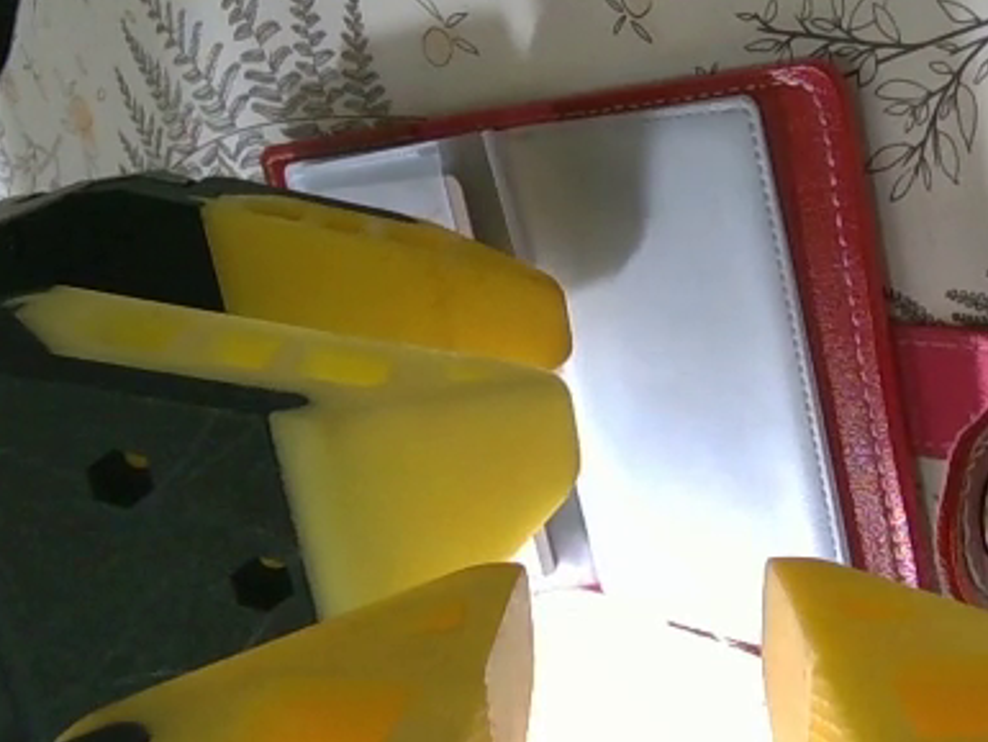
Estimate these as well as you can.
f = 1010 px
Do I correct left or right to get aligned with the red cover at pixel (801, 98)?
Right.
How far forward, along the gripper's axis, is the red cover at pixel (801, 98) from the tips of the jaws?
About 2.6 inches.
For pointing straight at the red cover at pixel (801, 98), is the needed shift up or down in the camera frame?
Up.
